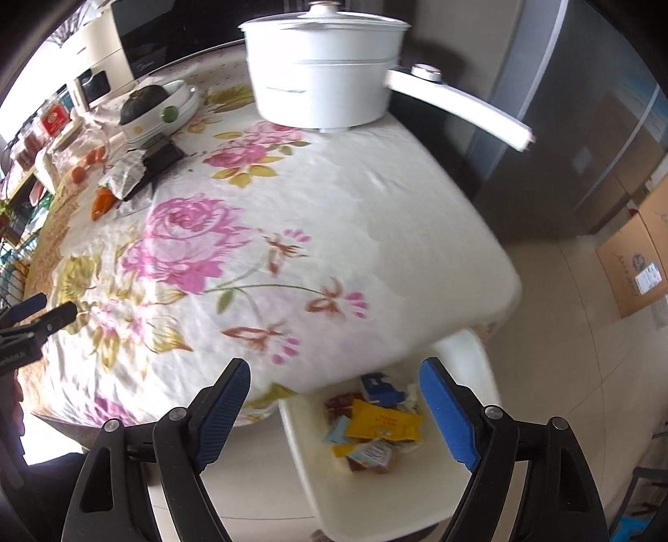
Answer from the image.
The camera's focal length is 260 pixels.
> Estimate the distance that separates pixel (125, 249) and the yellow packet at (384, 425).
Roughly 453 millimetres.
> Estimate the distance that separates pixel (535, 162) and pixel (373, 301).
Roughly 390 millimetres.
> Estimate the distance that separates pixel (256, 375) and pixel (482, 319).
Roughly 209 millimetres.
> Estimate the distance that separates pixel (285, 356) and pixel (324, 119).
Roughly 302 millimetres.
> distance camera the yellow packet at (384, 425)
Roughly 365 millimetres.
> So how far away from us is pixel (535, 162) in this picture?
Roughly 294 millimetres.
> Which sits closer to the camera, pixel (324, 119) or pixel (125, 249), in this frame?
Pixel (125, 249).
